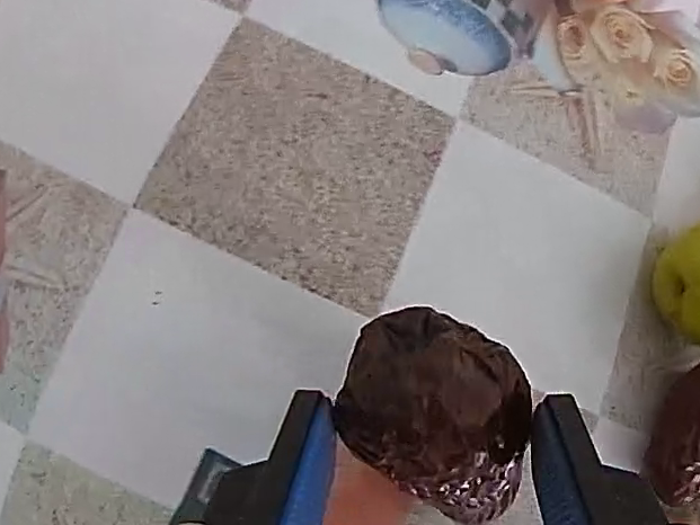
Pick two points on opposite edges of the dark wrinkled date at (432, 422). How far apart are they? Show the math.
Physical span ≈ 3.0 cm
Opposite edges: (396, 487), (483, 333)
Span in the image = √((483 − 396)² + (487 − 333)²) = 177 px
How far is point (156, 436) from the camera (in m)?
0.15
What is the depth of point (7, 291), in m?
0.14
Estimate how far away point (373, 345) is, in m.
0.12
